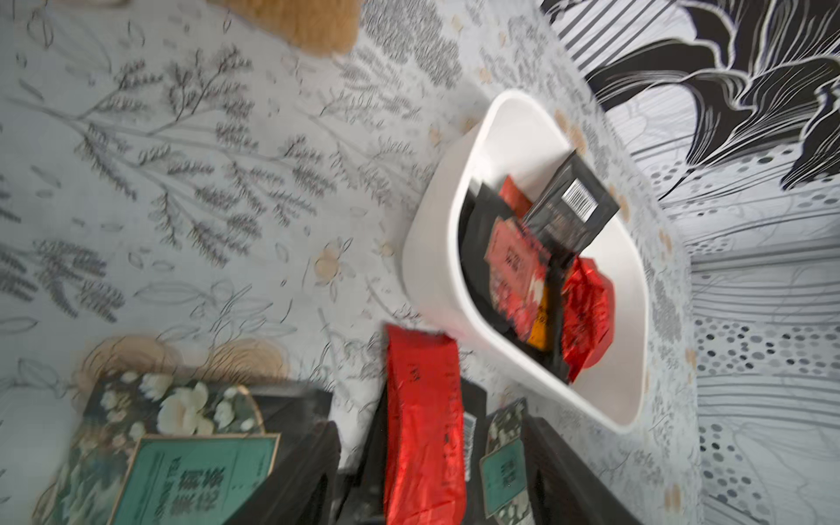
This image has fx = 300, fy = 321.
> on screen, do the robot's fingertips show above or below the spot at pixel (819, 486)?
above
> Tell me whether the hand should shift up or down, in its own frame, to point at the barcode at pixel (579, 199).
up
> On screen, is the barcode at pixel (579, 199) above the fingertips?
yes
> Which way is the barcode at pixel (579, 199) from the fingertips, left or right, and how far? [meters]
0.125 to the right
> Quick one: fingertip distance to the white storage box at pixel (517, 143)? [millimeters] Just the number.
206
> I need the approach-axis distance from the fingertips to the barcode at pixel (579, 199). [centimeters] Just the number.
17.4
